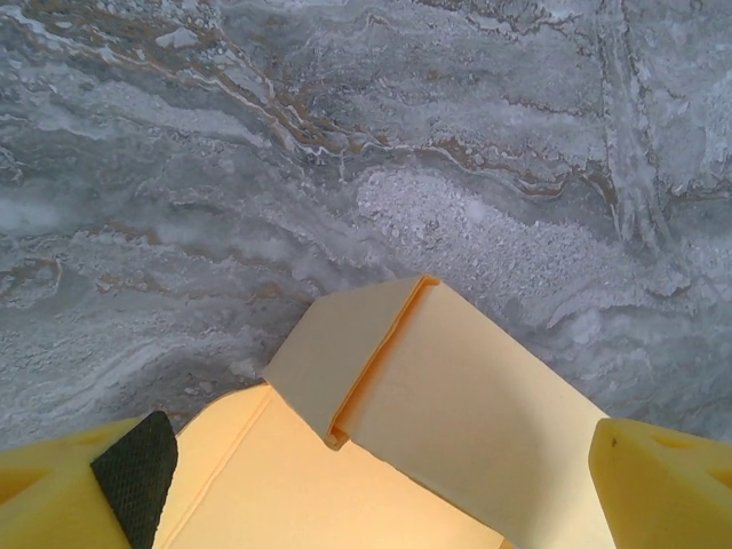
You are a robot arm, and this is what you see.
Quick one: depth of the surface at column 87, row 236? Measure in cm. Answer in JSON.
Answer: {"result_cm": 17.1}
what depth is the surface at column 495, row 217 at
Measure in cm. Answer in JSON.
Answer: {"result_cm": 23.8}
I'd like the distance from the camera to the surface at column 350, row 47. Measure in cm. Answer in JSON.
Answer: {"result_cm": 21.9}
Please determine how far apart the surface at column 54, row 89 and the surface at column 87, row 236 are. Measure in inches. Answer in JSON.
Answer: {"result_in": 2.3}
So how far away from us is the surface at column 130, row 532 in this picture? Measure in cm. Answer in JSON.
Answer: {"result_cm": 8.0}
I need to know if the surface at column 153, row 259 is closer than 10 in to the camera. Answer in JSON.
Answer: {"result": true}
